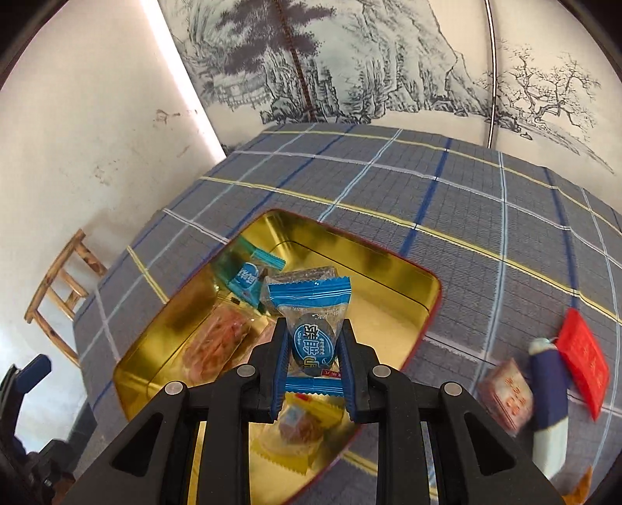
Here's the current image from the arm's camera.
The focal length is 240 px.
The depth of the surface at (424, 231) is 232 millimeters.
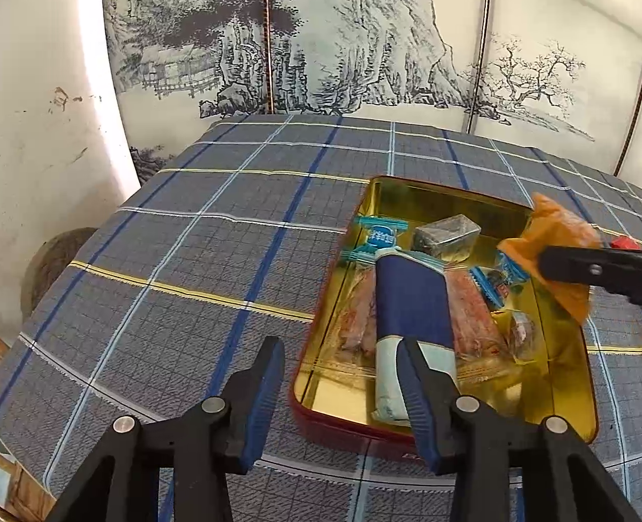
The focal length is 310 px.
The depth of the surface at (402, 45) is 560 millimeters.
